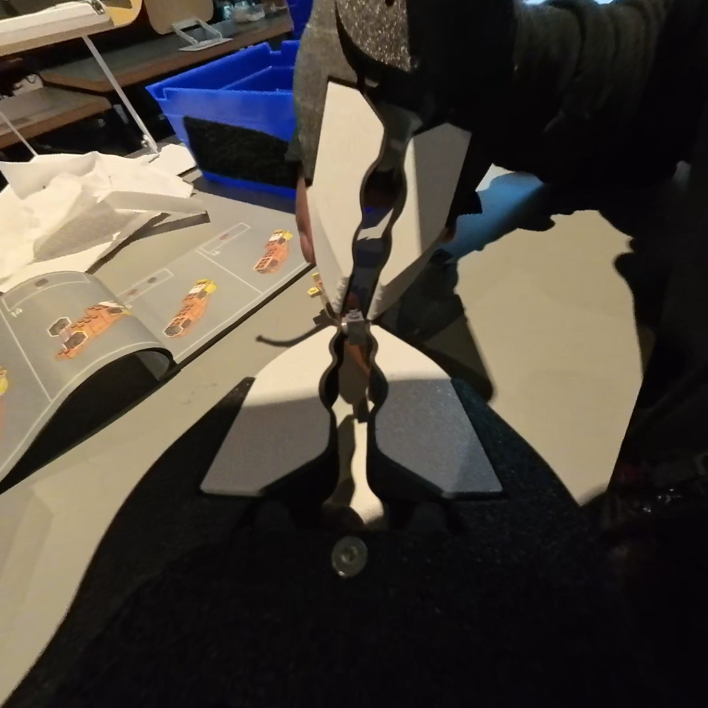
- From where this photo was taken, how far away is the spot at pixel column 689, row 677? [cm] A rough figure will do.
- 11 centimeters
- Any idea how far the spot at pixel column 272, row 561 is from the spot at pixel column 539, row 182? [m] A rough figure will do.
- 0.40 meters
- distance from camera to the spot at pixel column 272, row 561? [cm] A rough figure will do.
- 5 centimeters
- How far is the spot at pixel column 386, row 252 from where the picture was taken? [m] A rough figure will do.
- 0.14 meters
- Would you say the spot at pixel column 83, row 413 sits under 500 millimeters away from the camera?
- yes
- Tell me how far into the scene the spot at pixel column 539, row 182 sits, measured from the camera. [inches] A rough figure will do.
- 12 inches
